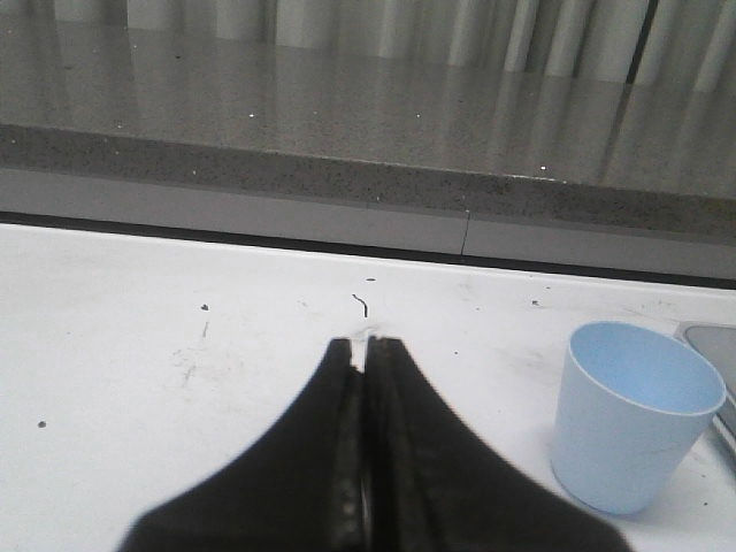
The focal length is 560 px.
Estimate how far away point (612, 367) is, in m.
0.332
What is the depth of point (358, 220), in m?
0.538
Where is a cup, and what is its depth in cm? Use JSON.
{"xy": [627, 445], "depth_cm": 27.7}
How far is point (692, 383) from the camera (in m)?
0.303
